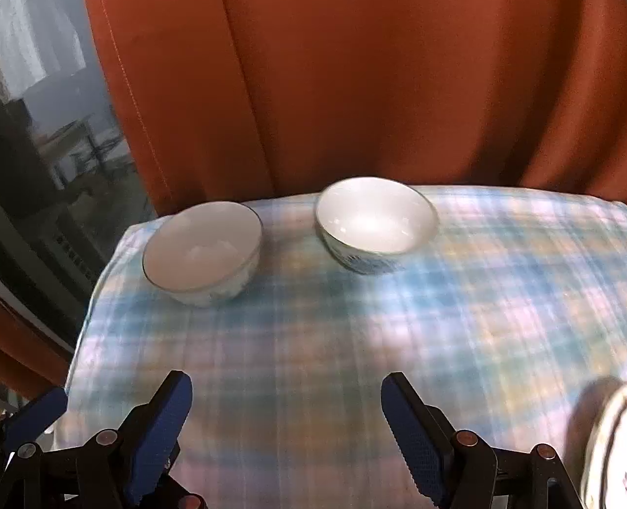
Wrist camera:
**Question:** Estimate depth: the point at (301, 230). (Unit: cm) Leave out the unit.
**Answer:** 37.8

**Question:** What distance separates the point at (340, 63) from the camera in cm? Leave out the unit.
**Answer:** 29.4

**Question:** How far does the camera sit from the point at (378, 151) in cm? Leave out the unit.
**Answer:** 40.1

